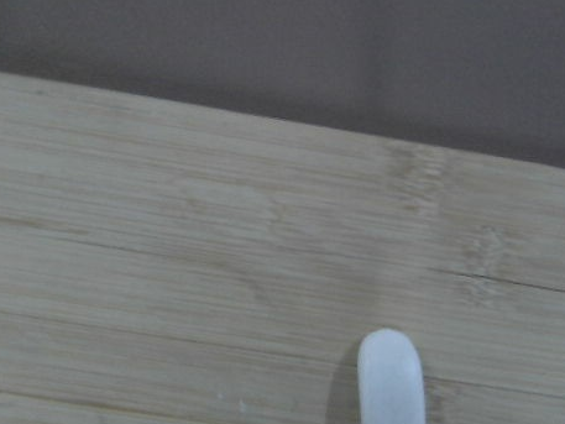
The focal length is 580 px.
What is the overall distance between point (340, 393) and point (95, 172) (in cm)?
9.2

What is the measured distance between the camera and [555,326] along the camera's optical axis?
16.0 centimetres

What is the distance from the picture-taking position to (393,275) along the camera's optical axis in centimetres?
16.1

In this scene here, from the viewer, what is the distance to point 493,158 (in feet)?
0.524

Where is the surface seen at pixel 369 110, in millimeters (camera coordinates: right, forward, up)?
(26, 172, 30)

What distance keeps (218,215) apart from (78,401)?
6.5cm

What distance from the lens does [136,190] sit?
0.530ft

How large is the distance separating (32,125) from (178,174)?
4.1 cm

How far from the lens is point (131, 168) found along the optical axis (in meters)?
0.162

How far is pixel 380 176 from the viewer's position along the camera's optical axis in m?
0.160

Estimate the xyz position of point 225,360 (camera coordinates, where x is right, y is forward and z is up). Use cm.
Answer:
(-1.6, 16.2, -4.2)

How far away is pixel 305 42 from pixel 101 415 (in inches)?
4.81

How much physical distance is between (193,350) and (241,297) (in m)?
0.020

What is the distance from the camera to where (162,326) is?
0.162 m

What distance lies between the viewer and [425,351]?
16.1 centimetres

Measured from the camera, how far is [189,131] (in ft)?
0.528

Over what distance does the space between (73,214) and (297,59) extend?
77 millimetres

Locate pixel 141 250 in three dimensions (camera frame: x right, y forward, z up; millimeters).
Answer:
(-39, 162, -11)
